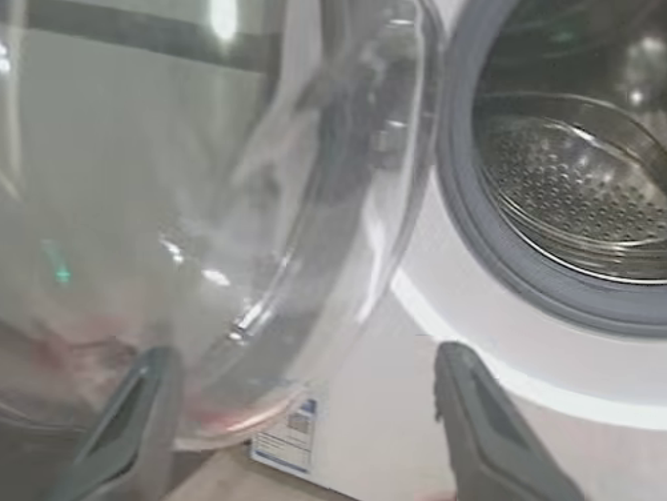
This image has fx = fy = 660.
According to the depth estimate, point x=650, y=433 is 56.1 centimeters from the camera.
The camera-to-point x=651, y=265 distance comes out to 56.2 centimeters.
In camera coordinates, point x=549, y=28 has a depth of 80.4 centimeters.
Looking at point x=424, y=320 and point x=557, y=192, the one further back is point x=557, y=192.
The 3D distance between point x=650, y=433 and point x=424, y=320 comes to 21.7 centimeters.
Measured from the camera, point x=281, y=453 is 75.2 centimeters away.
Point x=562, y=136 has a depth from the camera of 85.2 centimeters.
